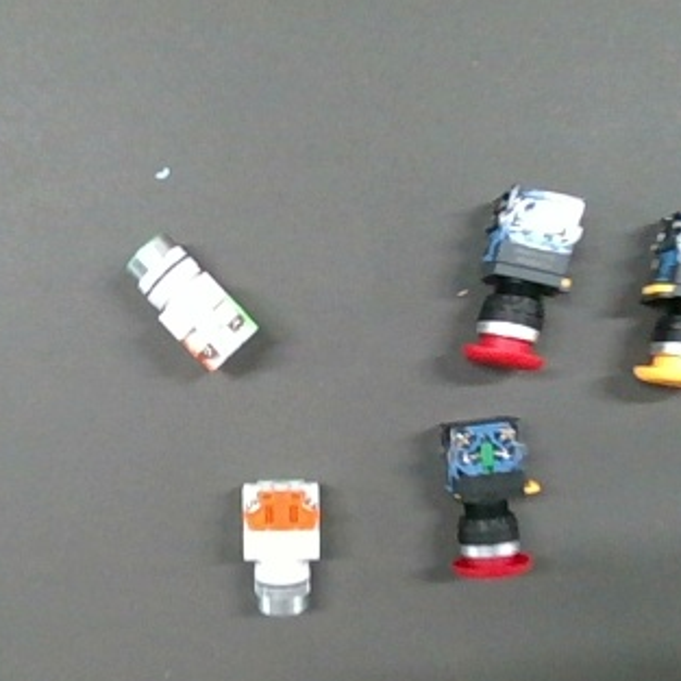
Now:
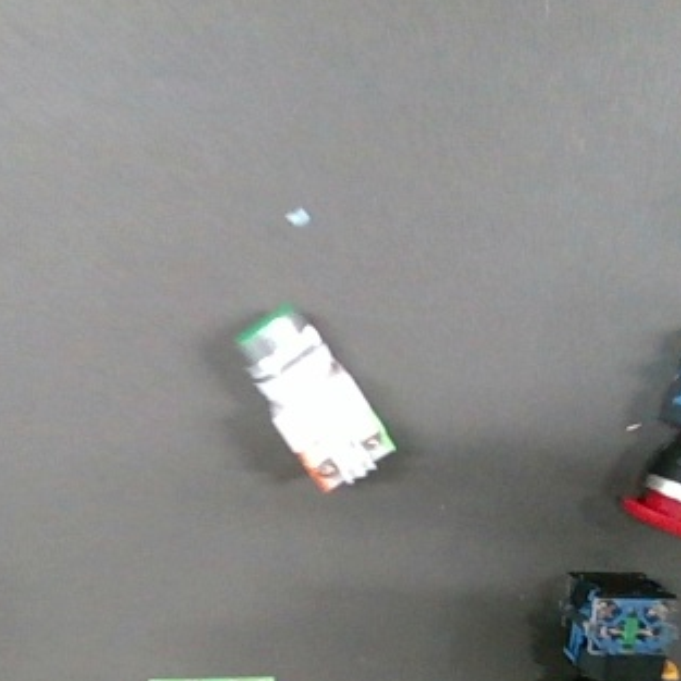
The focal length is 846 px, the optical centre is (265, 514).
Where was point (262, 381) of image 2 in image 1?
[148, 295]
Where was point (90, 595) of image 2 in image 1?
[56, 500]
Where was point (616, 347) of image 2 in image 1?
[433, 230]
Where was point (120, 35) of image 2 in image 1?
[12, 67]
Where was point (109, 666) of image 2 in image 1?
[77, 558]
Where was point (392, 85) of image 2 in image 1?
[214, 64]
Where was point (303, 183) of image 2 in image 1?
[163, 148]
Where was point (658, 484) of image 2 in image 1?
[485, 326]
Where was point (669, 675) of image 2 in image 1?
[531, 488]
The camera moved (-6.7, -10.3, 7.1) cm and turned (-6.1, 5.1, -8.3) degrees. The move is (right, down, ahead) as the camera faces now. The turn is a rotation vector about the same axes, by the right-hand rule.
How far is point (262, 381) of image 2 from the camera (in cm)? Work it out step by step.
Match in image 1: (148, 295)
Lens distortion: small
Corrected for the turn = (148, 295) rotated by (6.1, -5.1, 8.3) degrees = (106, 171)
Disparity in y = 171 - 381 = -210 px
Pixels from centre = 171 - 514 = -343 px
Depth = (focal length * move down - pixels from centre * move ahead) / disparity = (846 * (-10.3) - (-343) * 7.1) / (-210) = (-8713.8 - (-2435.3)) / (-210) = -6278.5 / (-210) = 29.9 cm
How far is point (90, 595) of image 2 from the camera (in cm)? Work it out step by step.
Match in image 1: (56, 500)
Lens distortion: small
Corrected for the turn = (56, 500) rotated by (6.1, -5.1, 8.3) degrees = (-17, 371)
Disparity in y = 371 - 595 = -224 px
Pixels from centre = 371 - 514 = -143 px
Depth = (focal length * move down - pixels from centre * move ahead) / disparity = (846 * (-10.3) - (-143) * 7.1) / (-224) = (-8713.8 - (-1015.3)) / (-224) = -7698.5 / (-224) = 34.4 cm
